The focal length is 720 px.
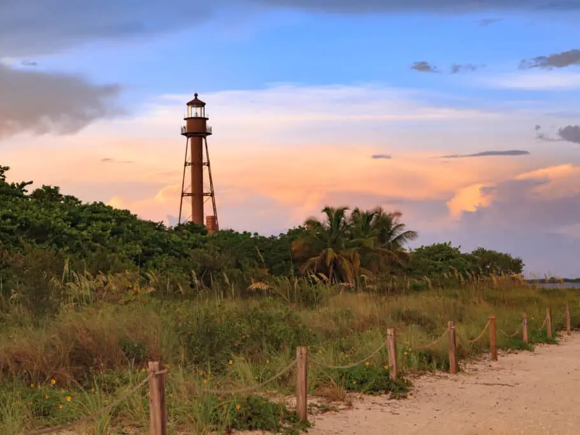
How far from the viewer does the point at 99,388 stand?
32.6 ft

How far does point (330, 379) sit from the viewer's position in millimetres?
11117

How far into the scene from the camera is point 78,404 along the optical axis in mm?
8969

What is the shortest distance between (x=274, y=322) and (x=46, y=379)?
498cm

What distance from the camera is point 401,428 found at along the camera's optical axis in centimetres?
917

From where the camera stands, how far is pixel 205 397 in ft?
28.6

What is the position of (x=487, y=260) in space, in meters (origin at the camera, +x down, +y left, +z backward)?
(4.06, -18.48, -67.05)

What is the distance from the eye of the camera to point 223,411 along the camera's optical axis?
8.67 m

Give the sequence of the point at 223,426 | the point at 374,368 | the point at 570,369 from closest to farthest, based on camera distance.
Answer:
the point at 223,426
the point at 374,368
the point at 570,369

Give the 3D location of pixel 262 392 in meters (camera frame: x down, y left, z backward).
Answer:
(2.51, 0.39, -10.31)

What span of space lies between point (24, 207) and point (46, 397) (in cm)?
2493

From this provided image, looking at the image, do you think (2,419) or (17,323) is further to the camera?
(17,323)

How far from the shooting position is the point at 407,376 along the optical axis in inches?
494

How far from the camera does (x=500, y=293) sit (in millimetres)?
26124

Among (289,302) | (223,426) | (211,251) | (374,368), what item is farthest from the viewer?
(211,251)

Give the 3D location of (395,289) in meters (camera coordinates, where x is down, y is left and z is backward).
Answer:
(2.50, -3.64, -24.89)

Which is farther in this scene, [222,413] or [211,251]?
[211,251]

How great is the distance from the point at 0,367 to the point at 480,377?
8199mm

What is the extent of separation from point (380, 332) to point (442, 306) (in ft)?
17.6

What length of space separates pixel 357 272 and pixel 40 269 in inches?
879

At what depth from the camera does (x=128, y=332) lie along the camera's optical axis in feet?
39.1

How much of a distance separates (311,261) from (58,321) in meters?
24.5
